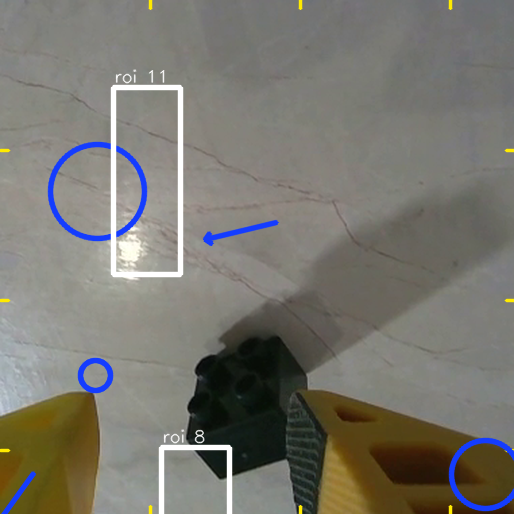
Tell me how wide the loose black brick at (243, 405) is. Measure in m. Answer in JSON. {"estimate_m": 0.039}
